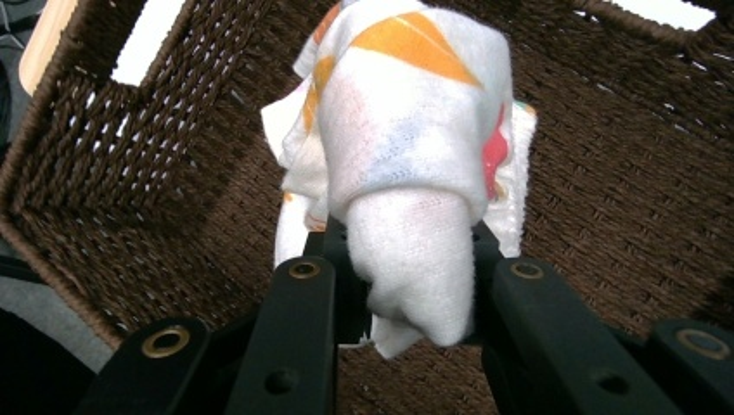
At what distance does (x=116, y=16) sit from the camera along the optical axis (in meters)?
0.18

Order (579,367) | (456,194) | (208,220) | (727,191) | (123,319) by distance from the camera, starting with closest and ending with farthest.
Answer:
(579,367) → (456,194) → (123,319) → (727,191) → (208,220)

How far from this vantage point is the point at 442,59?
0.08 meters

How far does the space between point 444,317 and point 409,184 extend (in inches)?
1.08

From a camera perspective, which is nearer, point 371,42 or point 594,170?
point 371,42

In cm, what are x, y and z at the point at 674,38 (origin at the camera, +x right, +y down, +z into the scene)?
(12.9, -7.1, 15.7)

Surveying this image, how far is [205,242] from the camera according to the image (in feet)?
0.93

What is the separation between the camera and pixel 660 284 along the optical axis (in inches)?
8.68

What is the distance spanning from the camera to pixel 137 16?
7.46 inches

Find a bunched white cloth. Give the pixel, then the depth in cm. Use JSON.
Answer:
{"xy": [407, 165], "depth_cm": 7.5}

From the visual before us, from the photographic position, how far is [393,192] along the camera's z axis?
76 mm

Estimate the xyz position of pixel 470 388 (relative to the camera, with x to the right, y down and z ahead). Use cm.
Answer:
(6.7, 11.8, 24.5)

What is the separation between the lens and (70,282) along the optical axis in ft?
0.59

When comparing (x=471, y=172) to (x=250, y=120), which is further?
(x=250, y=120)

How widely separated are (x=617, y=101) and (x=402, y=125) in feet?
0.68

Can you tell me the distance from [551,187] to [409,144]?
0.19m

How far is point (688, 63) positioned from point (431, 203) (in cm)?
17.1

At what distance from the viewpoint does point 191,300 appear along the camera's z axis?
22.7 centimetres
